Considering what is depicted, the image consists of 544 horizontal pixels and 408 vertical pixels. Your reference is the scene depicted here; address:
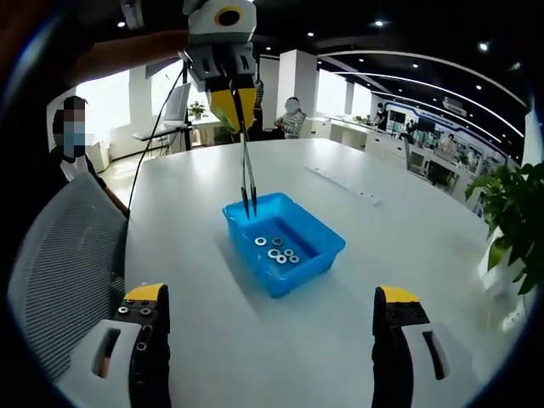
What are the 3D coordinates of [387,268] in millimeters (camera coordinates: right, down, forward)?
(197, 103, 253)

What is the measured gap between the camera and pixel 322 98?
4.367 metres

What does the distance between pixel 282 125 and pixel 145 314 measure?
2.579 meters

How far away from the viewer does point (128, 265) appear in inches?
8.63

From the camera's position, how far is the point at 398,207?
17.03 inches

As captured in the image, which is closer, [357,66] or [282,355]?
[282,355]

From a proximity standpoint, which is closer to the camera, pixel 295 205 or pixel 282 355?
pixel 282 355

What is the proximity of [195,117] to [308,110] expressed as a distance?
284.3 centimetres

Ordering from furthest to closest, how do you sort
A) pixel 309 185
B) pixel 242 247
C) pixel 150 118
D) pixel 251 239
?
pixel 150 118, pixel 309 185, pixel 251 239, pixel 242 247

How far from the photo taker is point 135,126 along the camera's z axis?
3022 millimetres

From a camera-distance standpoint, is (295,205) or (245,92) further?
(295,205)

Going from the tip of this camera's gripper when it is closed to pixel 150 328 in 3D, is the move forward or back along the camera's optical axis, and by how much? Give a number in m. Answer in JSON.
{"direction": "back", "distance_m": 0.072}

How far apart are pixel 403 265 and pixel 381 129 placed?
524.8 centimetres

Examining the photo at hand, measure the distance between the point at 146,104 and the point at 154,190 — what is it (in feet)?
14.198

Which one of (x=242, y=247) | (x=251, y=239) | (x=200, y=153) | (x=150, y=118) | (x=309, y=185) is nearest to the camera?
(x=242, y=247)

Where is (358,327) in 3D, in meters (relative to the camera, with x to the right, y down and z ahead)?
(0.107, 0.150, 0.171)

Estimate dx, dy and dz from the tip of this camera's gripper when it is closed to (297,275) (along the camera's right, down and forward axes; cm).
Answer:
(2.5, 1.7, 7.4)

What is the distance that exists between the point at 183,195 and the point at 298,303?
1.223ft

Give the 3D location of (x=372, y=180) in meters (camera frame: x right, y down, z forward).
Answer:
(0.370, -0.104, 0.589)

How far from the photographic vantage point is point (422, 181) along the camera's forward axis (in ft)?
2.260

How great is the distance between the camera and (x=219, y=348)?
14.8cm

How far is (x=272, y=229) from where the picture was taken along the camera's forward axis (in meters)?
0.327

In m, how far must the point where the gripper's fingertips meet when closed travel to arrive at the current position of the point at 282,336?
0.094

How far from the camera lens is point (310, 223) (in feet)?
0.938

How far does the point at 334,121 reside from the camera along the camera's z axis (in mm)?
3089

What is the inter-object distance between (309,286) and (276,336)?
0.086 metres

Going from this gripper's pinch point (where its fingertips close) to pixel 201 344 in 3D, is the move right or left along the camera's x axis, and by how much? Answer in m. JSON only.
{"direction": "left", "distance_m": 0.085}
